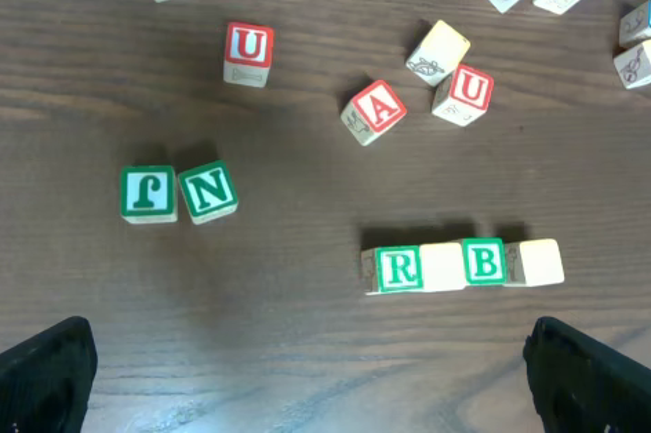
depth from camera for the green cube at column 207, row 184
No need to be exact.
27 cm
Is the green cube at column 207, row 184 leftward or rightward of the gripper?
left
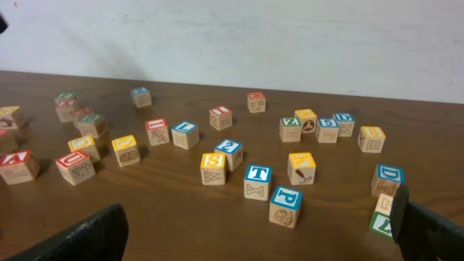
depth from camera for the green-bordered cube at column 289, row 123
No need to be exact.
42 cm
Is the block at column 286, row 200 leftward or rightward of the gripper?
right
